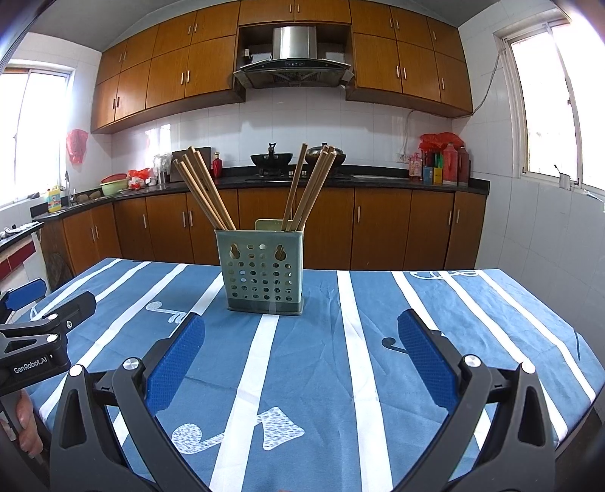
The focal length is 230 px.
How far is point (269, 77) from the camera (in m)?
1.464
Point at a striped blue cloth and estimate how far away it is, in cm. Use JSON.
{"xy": [303, 402], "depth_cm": 21.4}
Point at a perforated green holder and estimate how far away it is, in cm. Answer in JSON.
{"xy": [261, 262], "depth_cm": 34.5}
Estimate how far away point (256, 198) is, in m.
1.469
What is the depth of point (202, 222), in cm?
151.1
